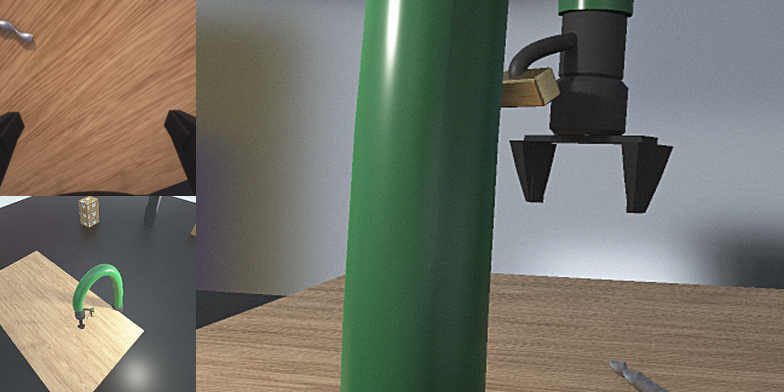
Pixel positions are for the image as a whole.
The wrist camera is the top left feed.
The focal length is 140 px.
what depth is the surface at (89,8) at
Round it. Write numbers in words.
seventeen centimetres
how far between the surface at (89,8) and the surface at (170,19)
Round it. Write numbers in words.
ten centimetres
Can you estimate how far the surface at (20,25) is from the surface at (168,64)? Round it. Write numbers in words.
twenty-one centimetres
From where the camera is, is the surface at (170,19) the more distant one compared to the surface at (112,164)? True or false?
false
